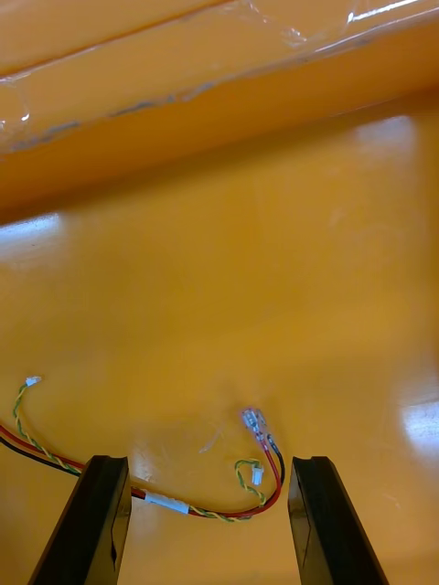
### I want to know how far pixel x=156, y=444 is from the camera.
Roughly 0.184m from the viewpoint.

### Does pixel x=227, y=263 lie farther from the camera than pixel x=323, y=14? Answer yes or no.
yes

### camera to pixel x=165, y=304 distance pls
It's 0.166m away.

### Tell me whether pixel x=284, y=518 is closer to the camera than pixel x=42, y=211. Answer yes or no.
no

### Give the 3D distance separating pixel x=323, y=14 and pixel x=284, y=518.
0.214m

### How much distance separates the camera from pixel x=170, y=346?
The depth is 0.171m.

